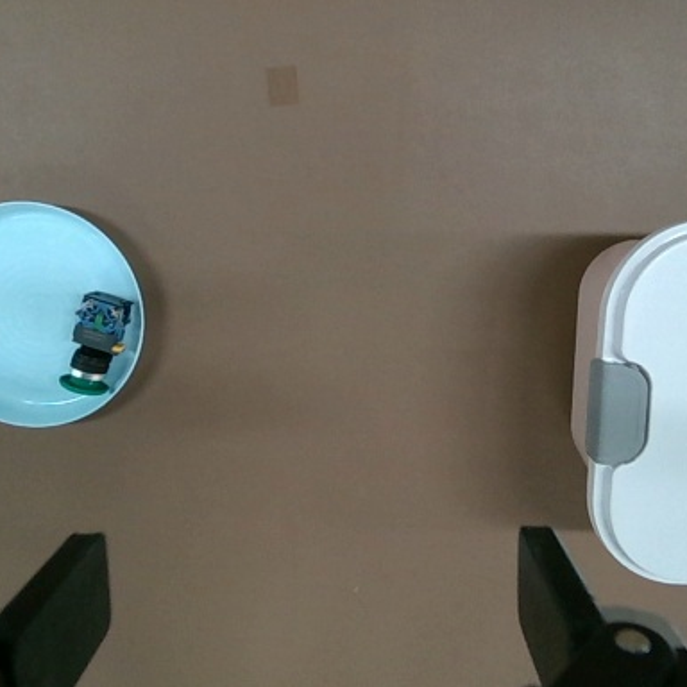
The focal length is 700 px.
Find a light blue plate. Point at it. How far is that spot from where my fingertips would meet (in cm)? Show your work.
Where the fingertips would meet: at (318, 541), depth ≈ 16.4 cm
Light blue plate: at (4, 281), depth ≈ 56.8 cm
Ahead = object depth − fingertip depth = 56.8 − 16.4 = 40.4 cm
Right of the fingertips ≈ -28.4 cm
Down from the fingertips ≈ -6.0 cm
Straight-line distance = √(ahead² + right² + down²) = √(40.4² + (-28.4)² + (-6.0)²) = 49.7 cm
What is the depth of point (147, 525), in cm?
60.0
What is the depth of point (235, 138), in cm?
55.4
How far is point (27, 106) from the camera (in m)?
0.55
